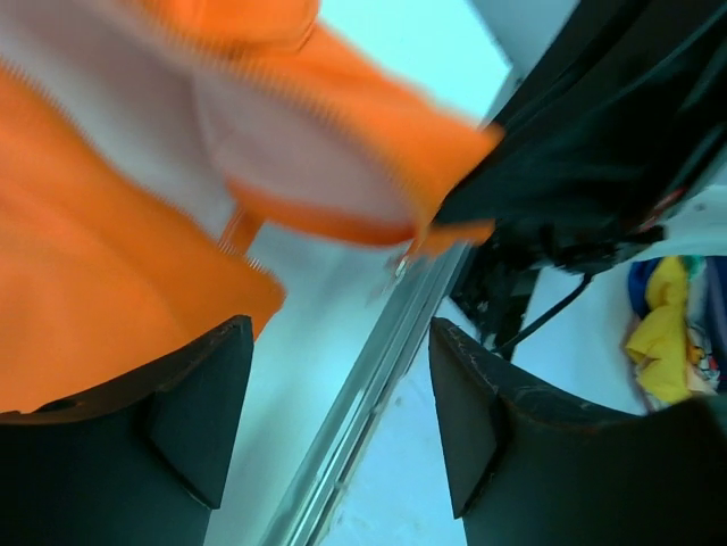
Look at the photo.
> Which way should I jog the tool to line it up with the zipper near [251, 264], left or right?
left
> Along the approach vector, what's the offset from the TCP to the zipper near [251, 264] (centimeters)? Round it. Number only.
11
